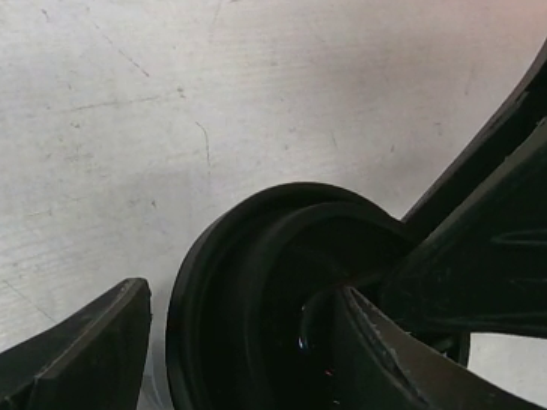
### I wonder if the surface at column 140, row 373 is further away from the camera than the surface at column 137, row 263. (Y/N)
N.

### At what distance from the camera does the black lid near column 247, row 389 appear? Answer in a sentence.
From where the picture was taken, the black lid near column 247, row 389 is about 13.6 centimeters away.

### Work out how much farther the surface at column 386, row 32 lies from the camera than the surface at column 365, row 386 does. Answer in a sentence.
Relative to the camera, the surface at column 386, row 32 is deeper than the surface at column 365, row 386 by 22.9 centimeters.

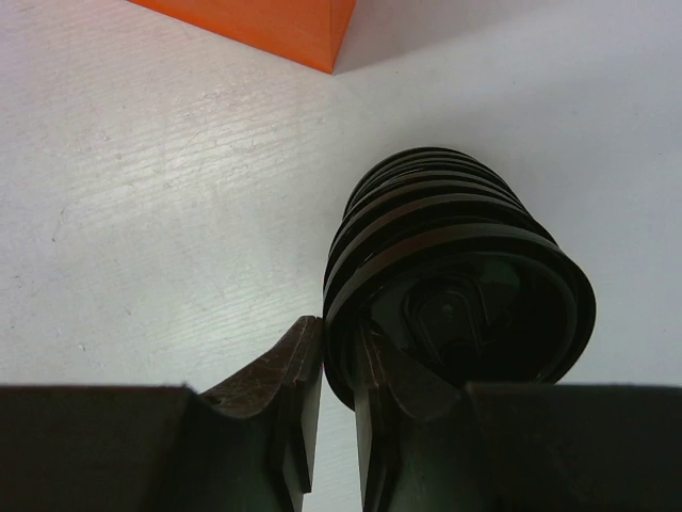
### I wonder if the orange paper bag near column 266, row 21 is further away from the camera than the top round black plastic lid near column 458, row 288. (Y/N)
Y.

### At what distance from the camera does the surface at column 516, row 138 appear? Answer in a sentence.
From where the picture was taken, the surface at column 516, row 138 is about 23.4 centimeters away.

